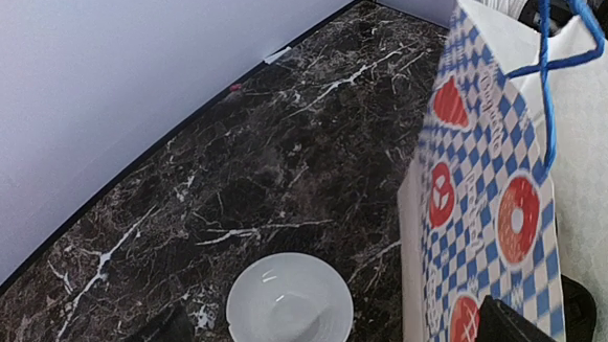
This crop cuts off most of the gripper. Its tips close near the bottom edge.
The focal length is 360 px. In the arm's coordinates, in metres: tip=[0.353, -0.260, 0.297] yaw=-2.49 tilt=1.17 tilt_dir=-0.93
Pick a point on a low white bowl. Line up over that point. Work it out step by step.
Low white bowl: pixel (289, 309)
Spot straight below the gripper: below the image
Gap right in the image ≈ -0.045 m
Gap up in the image ≈ 0.083 m
Image right, in the arm's axes = (cos(yaw), sin(yaw)) = (cos(-2.49), sin(-2.49)) = (-0.795, -0.606)
Image up, in the arm's axes = (-sin(yaw), cos(yaw)) = (0.606, -0.795)
Move = gap right × image right + gap up × image up = -0.045 × (-0.795, -0.606) + 0.083 × (0.606, -0.795) = (0.086, -0.039) m
New position = tip + move = (0.353, -0.260) + (0.086, -0.039) = (0.439, -0.299) m
Length of the move = √(0.086² + (-0.039)²) = 0.094 m
Lined up already (within 0.02 m)? 0.094 ≥ 0.02, so no
